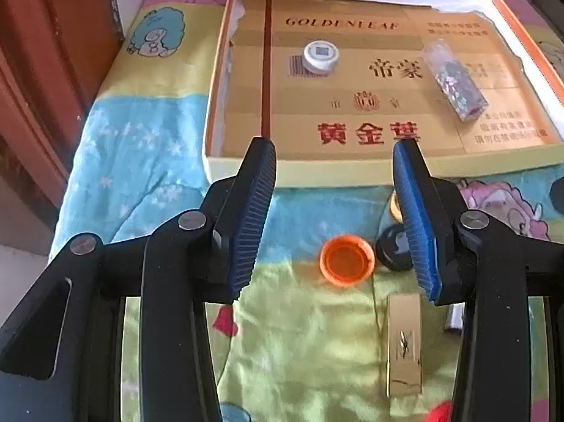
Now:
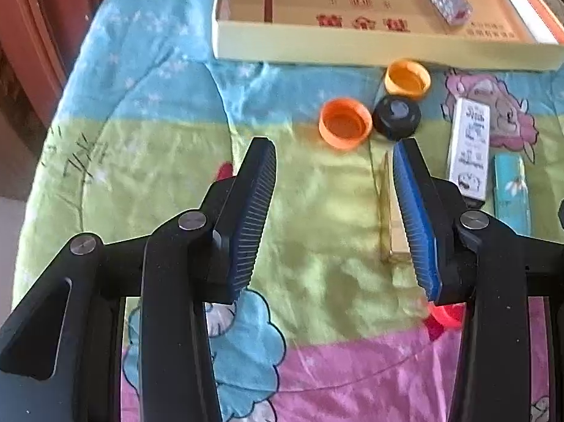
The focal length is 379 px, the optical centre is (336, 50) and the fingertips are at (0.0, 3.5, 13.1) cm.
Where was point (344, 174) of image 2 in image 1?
[345, 314]
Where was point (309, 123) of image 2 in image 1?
[310, 260]
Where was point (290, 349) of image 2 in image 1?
out of view
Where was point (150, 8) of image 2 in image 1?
[141, 119]
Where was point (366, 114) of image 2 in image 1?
[368, 250]
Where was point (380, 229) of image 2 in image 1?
[379, 365]
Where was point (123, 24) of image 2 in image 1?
[114, 139]
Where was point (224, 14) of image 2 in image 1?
[217, 131]
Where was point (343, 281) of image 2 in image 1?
[342, 415]
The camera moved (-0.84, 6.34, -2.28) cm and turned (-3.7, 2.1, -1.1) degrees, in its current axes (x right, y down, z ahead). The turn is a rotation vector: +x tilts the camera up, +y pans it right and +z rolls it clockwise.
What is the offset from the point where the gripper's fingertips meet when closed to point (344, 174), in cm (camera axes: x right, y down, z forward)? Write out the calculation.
In image 1: (345, 314)
Lens distortion: too large to triangulate
Estimated depth ≈ 20.1 cm
Right of the camera ≈ 0.4 cm
Down from the camera ≈ 6.9 cm
Offset = (right, down, depth) − fingertips = (0.4, 6.9, 20.1) − (0.0, 3.5, 13.1) = (0.4, 3.4, 7.0) cm
Would the fingertips close on that exact spot? no
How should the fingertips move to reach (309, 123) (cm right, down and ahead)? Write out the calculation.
In image 1: (310, 260)
Lens distortion: too large to triangulate
Estimated depth ≈ 22.0 cm
Right of the camera = (x − centre x) × depth / focal length = (309 − 336) × 22.0 / 379 = -1.6 cm
Down from the camera = (y − centre y) × depth / focal length = (123 − 50) × 22.0 / 379 = 4.2 cm
Offset = (right, down, depth) − fingertips = (-1.6, 4.2, 22.0) − (0.0, 3.5, 13.1) = (-1.6, 0.7, 8.9) cm
Would the fingertips close on that exact spot? no
